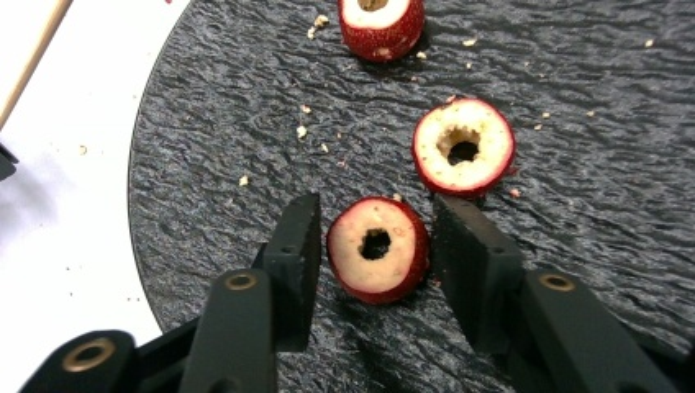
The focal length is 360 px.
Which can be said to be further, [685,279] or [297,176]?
[297,176]

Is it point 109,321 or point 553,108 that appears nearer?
point 553,108

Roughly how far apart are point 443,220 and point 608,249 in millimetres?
47

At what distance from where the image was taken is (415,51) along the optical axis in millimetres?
128

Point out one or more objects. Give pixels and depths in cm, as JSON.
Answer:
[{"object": "black plate", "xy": [246, 105], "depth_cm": 14.5}]

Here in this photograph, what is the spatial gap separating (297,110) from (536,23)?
0.286 ft

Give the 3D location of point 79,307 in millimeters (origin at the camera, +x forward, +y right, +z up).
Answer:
(168, -127, -52)

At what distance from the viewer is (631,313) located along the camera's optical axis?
8.7cm

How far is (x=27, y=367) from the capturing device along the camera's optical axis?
0.170 metres

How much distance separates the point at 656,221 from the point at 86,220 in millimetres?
229

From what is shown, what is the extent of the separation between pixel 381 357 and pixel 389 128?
7.6cm

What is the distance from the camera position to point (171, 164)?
0.143 meters

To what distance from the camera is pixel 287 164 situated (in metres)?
0.135

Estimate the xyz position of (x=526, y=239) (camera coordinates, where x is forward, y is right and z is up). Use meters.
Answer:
(0.104, 0.053, -0.012)

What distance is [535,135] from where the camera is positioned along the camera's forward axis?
110mm

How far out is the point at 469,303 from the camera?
74 mm

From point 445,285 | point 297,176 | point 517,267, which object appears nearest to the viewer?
point 517,267

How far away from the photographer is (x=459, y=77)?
121 millimetres
